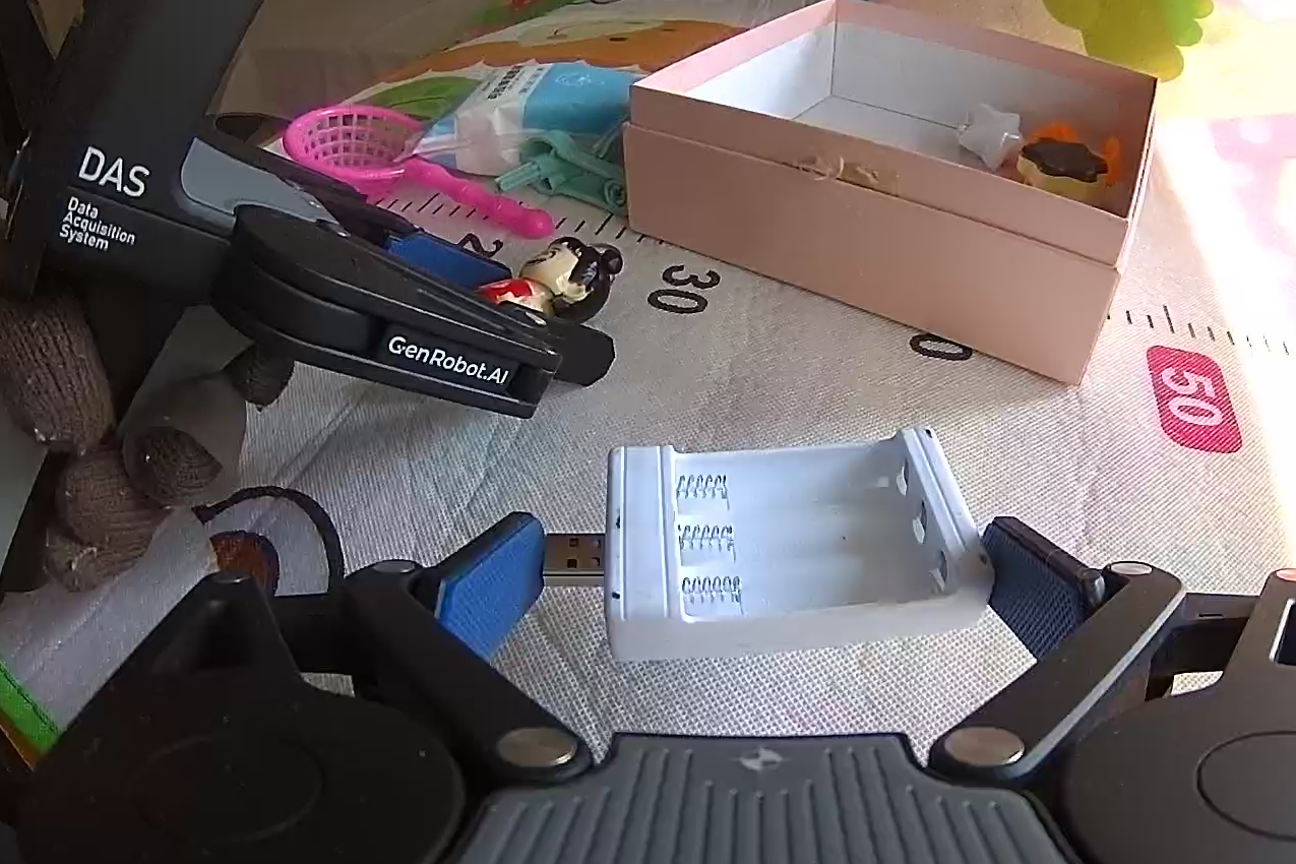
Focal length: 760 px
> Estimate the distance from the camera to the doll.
25.9 centimetres
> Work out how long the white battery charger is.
6.5 centimetres
